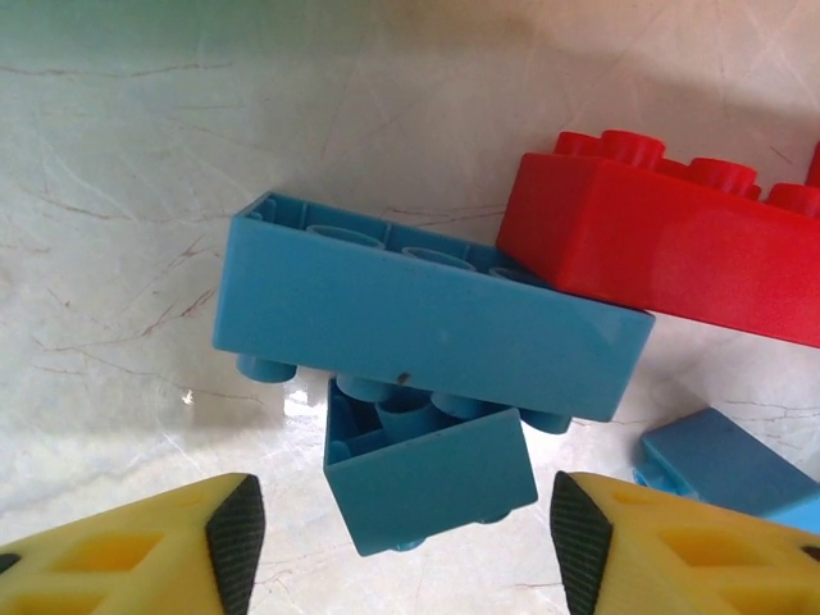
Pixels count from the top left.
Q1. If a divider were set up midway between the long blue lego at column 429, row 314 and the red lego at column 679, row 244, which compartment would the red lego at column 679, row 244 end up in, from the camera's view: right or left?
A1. right

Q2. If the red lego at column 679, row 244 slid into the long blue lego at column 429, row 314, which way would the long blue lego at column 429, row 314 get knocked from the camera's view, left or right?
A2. left

